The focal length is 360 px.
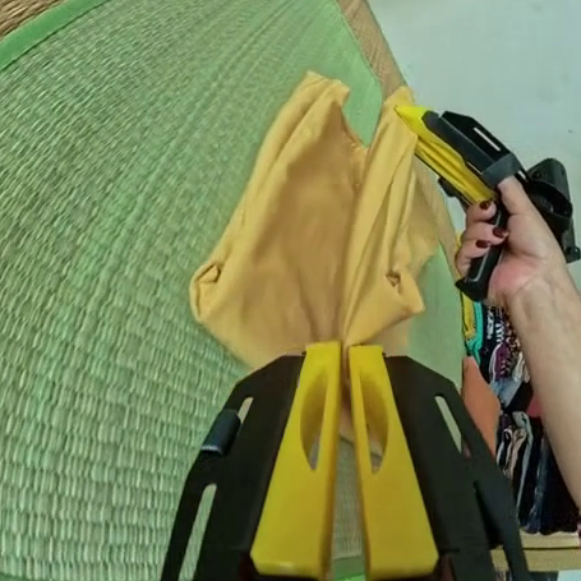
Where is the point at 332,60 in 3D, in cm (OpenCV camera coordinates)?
(4.1, -28.3, 39.9)

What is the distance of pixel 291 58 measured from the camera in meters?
0.313

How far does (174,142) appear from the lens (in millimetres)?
185

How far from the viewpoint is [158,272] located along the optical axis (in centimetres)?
16.3

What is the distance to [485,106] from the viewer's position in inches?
29.20

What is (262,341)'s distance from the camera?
215 mm

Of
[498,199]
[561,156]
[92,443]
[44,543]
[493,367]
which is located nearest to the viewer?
[44,543]

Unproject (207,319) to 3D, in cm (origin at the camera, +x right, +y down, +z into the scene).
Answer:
(-4.1, 1.4, 17.5)

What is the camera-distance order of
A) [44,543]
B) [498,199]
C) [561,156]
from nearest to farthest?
[44,543]
[498,199]
[561,156]

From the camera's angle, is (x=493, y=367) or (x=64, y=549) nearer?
(x=64, y=549)

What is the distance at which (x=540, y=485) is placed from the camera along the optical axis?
2.816 feet

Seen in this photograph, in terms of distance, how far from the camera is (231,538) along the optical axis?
6.0cm

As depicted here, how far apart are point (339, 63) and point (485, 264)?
316 millimetres

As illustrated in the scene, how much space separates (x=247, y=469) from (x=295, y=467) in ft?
0.037

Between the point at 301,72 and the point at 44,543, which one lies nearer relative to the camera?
the point at 44,543

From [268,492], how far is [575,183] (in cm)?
115.7

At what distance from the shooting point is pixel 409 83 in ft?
2.483

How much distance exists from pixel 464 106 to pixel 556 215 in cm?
65.4

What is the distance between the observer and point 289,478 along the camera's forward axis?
72 millimetres

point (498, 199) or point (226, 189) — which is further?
point (498, 199)

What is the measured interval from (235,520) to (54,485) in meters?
0.076

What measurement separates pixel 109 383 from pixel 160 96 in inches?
5.83

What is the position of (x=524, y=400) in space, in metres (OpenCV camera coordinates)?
(0.848, 0.376, 1.089)
